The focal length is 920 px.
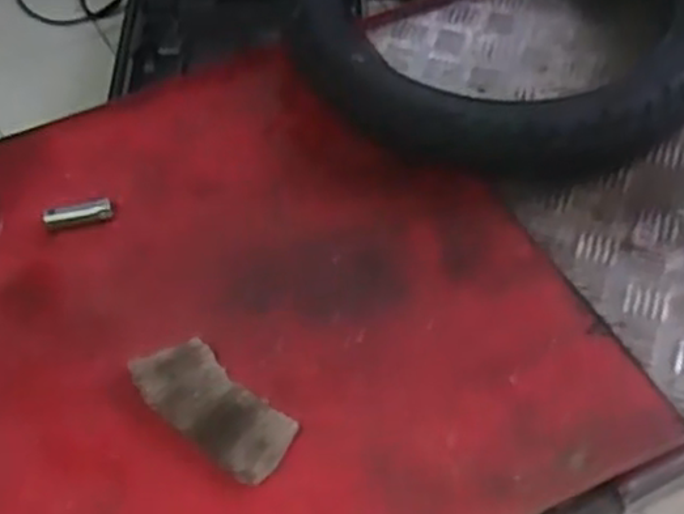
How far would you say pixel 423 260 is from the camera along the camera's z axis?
895 mm

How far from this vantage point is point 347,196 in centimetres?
95.2

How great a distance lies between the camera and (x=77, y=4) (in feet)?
4.785

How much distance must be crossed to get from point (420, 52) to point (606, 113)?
0.248 meters

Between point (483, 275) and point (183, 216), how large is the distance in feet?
1.014

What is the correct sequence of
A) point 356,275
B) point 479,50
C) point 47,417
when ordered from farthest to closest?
point 479,50 > point 356,275 > point 47,417

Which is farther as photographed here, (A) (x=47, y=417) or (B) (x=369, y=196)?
(B) (x=369, y=196)

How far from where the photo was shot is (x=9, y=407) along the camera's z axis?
0.784m

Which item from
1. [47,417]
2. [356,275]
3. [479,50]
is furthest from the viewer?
[479,50]

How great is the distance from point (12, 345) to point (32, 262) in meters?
0.098

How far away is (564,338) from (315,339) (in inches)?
8.75

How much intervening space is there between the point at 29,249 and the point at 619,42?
0.723 metres

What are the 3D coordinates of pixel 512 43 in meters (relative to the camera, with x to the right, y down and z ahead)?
(0.198, -0.250, 1.118)

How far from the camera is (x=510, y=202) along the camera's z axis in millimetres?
931

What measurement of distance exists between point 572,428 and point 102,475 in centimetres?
39.6

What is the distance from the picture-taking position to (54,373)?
812 millimetres

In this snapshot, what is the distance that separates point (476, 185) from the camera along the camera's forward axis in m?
0.925

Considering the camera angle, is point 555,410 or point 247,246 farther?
point 247,246

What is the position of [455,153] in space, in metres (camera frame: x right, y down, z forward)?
(0.112, -0.102, 0.934)

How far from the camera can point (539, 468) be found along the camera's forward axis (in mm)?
765

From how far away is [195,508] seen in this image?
727 mm

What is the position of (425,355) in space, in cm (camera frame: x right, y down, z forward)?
(7.4, 8.9, 83.1)

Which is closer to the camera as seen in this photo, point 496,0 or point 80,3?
point 496,0
